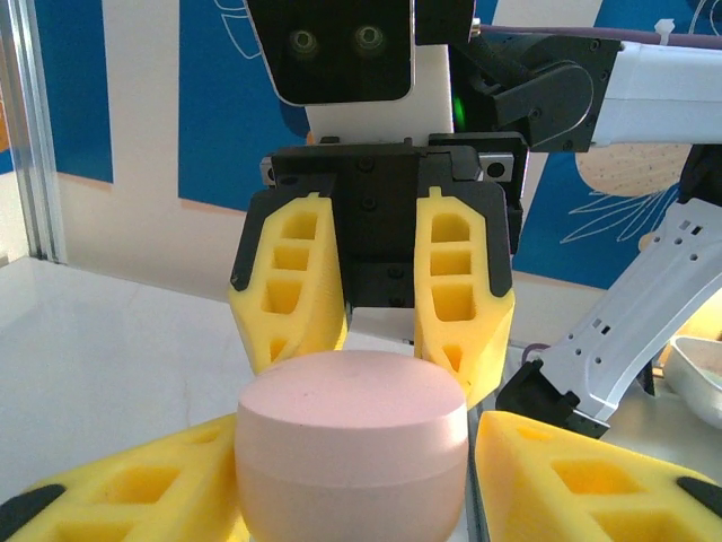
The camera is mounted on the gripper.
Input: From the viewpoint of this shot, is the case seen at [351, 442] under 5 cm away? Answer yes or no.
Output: No.
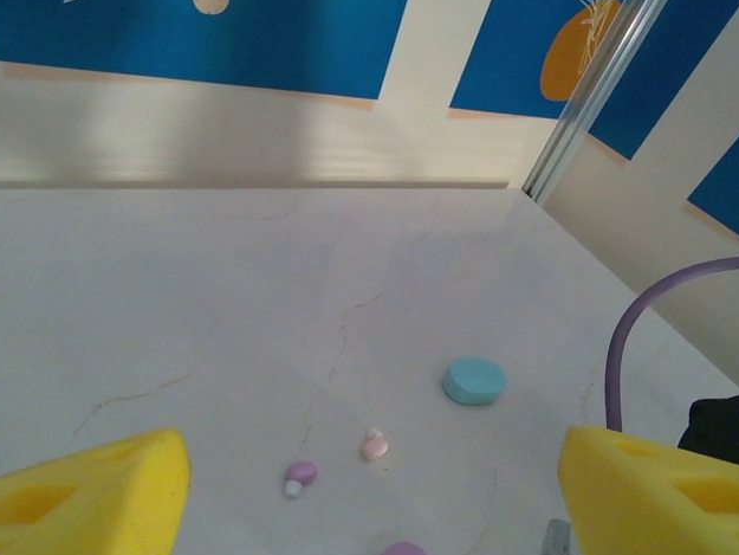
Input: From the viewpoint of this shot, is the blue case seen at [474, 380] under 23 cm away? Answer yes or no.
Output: No.
